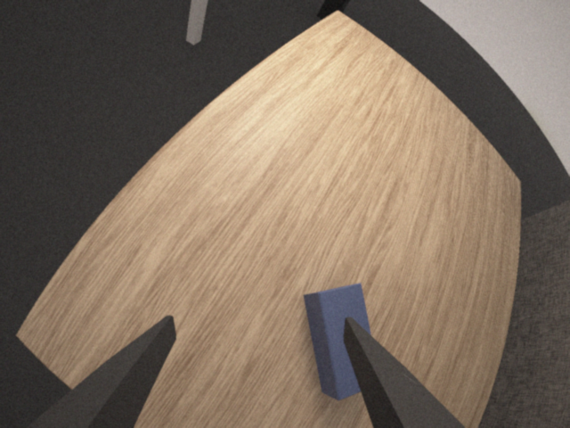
Question: How far away is the block from the hand's fingertips in cm?
Answer: approx. 13.7 cm

Question: Hey, is the hand aimed at pixel (233, 217) to within about 2.3 cm? Answer yes or no.
Answer: no

Question: how far left or right do the fingers have to go to be in line with pixel (321, 390)
Use cm.
Answer: right by 5.7 cm

Question: How much lateral travel brings the tool tip in line with pixel (200, 307) in cm?
Answer: left by 6.5 cm

Question: Which direction along the image's vertical axis must the gripper shift to point at pixel (321, 390)?
Answer: down

